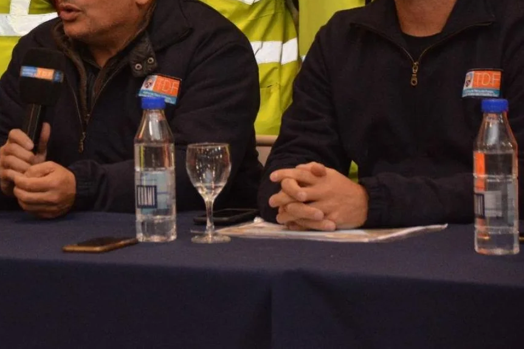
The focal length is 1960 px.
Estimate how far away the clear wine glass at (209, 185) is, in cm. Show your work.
Opposite edges: (208, 142), (208, 243)
Physical size across the view ~ 22.8 cm
Size in pixels = 243 - 142 = 101 px
Depth = focal length * physical size / size in pixels = 1960 * 22.8 / 101 = 442.5 cm
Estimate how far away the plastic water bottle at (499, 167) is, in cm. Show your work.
Opposite edges: (494, 98), (496, 255)
Physical size across the view ~ 31.6 cm
Size in pixels = sqrt((496 - 494)**2 + (255 - 98)**2) = 157 px
Depth = focal length * physical size / size in pixels = 1960 * 31.6 / 157 = 394.5 cm
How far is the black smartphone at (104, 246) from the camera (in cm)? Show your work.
Opposite edges: (62, 251), (137, 239)
Physical size across the view ~ 15.6 cm
Size in pixels = sqrt((137 - 62)**2 + (251 - 239)**2) = 76 px
Depth = focal length * physical size / size in pixels = 1960 * 15.6 / 76 = 402.3 cm
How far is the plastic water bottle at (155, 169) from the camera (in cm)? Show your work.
Opposite edges: (152, 96), (156, 242)
Physical size across the view ~ 32.9 cm
Size in pixels = sqrt((156 - 152)**2 + (242 - 96)**2) = 146 px
Depth = focal length * physical size / size in pixels = 1960 * 32.9 / 146 = 441.7 cm
